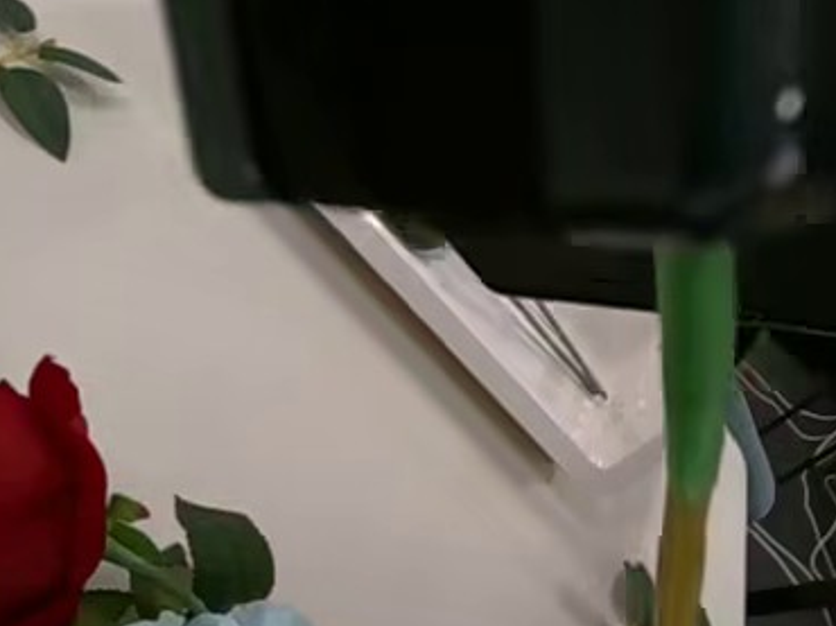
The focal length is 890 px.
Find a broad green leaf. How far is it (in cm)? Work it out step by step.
Location: (35, 102)
Opposite edges: (6, 68), (68, 140)
Size in pixels = √((68 - 6)² + (140 - 68)²) = 95 px
Physical size ≈ 4.6 cm
Distance = focal length × physical size / size in pixels = 890 × 4.6 / 95 = 43.1 cm
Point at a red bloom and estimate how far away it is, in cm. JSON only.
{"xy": [19, 505], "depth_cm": 25.7}
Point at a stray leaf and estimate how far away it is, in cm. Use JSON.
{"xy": [5, 12], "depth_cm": 47.8}
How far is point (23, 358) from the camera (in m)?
0.360
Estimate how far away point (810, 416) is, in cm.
412.9
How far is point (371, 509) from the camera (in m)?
0.462
